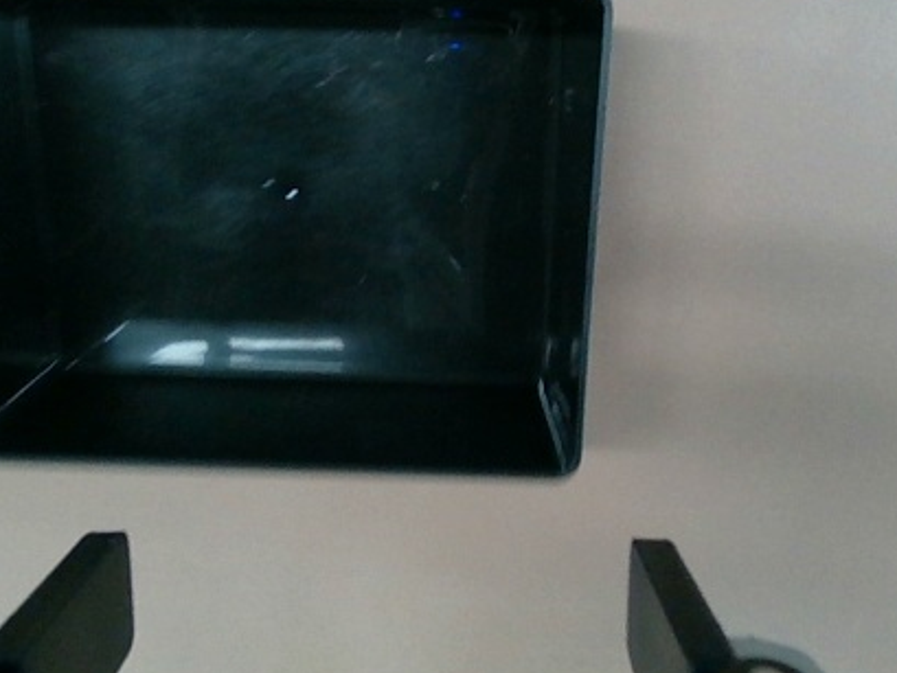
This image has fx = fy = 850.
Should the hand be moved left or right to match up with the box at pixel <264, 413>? left
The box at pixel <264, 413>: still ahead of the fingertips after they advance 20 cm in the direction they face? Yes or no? yes
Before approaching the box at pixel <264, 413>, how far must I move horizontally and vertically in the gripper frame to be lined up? left: 8.5 cm; down: 6.4 cm
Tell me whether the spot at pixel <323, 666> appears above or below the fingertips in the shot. below
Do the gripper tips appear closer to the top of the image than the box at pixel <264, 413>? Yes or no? no
